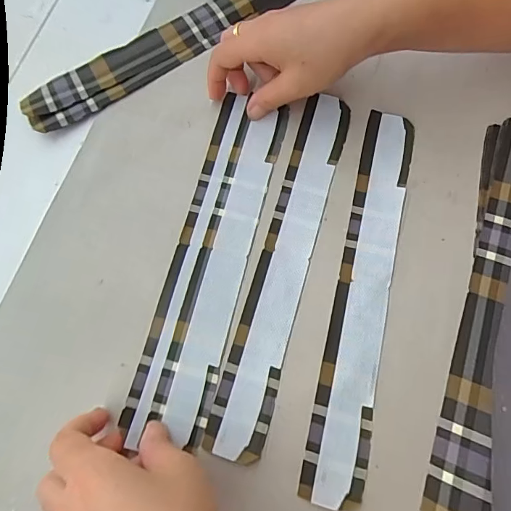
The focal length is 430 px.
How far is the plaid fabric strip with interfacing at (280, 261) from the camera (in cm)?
30.0
